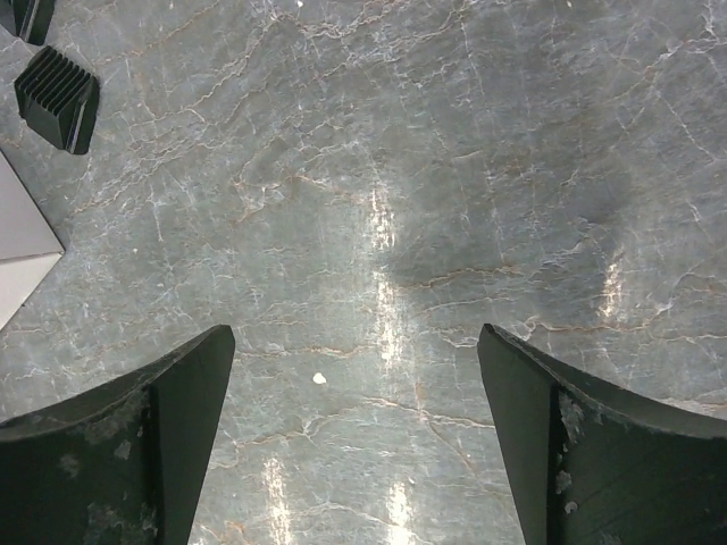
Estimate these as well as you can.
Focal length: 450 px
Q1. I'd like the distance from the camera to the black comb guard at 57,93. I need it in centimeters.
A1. 24.6 cm

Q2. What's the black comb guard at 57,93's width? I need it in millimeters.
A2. 49 mm

